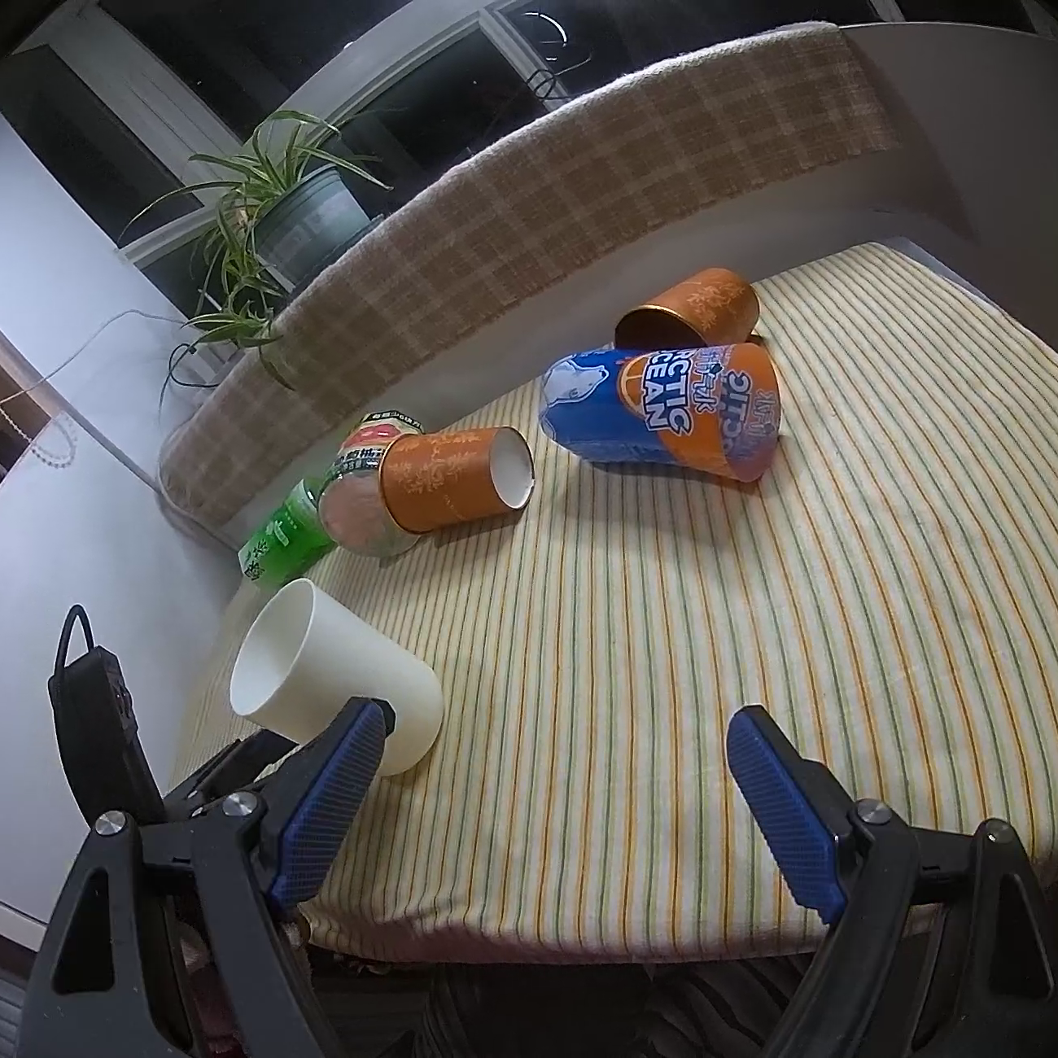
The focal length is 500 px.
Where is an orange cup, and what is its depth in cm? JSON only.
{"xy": [465, 475], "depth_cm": 29.2}
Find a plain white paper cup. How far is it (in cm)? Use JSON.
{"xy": [308, 655], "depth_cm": 19.0}
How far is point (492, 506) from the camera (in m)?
0.304
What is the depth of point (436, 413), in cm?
49.3
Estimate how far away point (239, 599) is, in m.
0.558
